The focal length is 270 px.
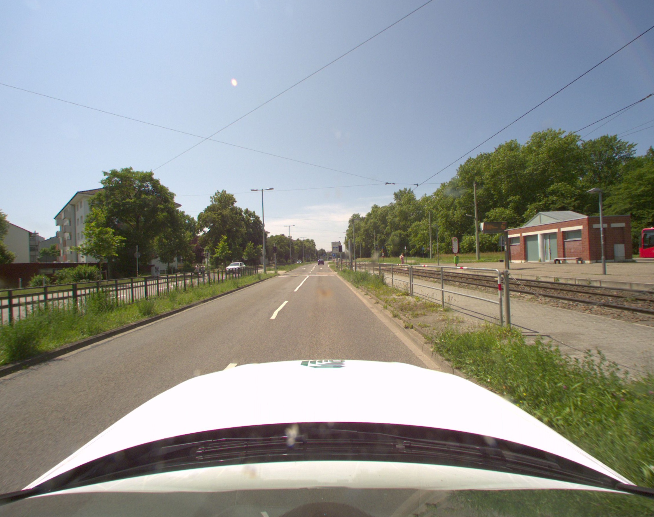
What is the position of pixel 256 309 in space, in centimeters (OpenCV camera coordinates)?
(-221, 155, 836)

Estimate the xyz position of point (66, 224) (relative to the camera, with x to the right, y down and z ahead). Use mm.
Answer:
(-52453, -6793, 52964)

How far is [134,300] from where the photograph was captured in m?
8.89

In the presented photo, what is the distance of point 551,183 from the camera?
4994 cm

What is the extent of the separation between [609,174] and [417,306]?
102793 millimetres

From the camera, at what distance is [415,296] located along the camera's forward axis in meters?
8.14

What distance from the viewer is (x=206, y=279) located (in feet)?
50.3

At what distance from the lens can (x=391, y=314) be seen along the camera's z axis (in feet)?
21.3

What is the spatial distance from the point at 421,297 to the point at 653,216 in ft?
159

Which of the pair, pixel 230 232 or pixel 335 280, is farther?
pixel 230 232

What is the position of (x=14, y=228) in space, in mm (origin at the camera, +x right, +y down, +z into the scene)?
(-77533, -7304, 64941)

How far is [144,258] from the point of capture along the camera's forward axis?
107ft

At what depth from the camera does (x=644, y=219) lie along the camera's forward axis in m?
37.0

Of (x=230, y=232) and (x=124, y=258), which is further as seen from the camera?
(x=230, y=232)

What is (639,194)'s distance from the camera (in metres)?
37.5

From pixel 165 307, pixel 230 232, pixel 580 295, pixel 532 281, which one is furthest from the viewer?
pixel 230 232

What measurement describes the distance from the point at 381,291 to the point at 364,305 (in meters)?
1.51

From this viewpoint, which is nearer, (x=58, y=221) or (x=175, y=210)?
(x=175, y=210)

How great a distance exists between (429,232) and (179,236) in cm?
5841

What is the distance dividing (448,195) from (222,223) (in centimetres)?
5338

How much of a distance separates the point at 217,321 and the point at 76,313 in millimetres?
2942

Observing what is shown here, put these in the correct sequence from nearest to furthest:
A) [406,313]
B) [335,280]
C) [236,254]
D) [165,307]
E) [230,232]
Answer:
[406,313]
[165,307]
[335,280]
[236,254]
[230,232]

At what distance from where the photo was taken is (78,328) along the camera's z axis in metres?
5.50
